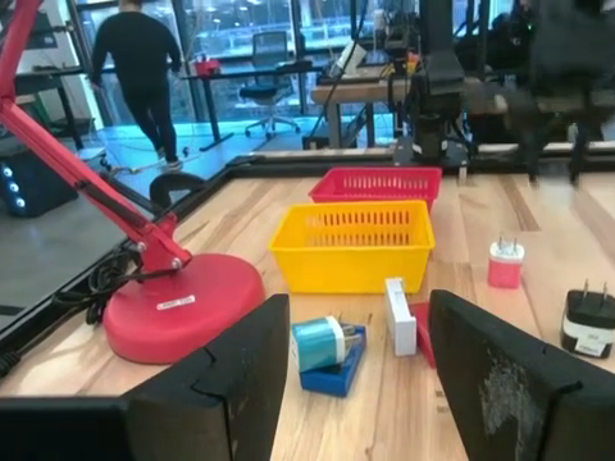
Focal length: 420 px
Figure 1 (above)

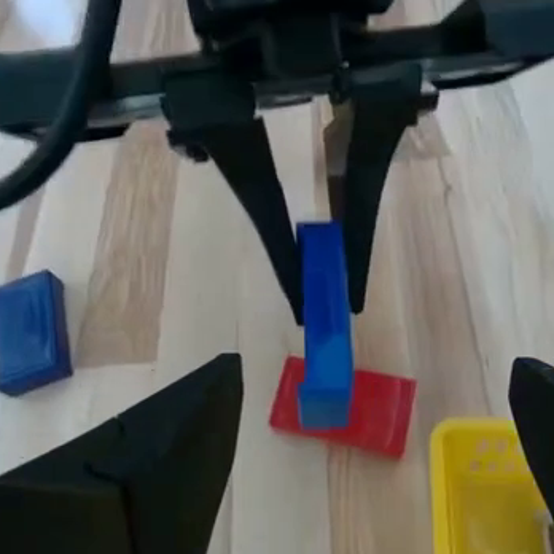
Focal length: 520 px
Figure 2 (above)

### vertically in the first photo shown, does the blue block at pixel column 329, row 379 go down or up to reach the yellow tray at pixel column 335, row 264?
up

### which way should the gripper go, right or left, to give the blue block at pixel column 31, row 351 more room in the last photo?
right

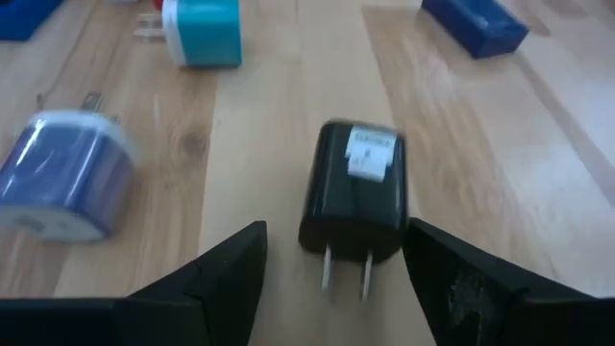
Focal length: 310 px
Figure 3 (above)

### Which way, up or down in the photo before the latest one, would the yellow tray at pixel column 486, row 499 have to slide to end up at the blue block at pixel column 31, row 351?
up

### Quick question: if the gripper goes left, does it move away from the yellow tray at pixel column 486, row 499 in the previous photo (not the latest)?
yes

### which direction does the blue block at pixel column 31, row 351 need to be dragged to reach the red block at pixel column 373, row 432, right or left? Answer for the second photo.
right

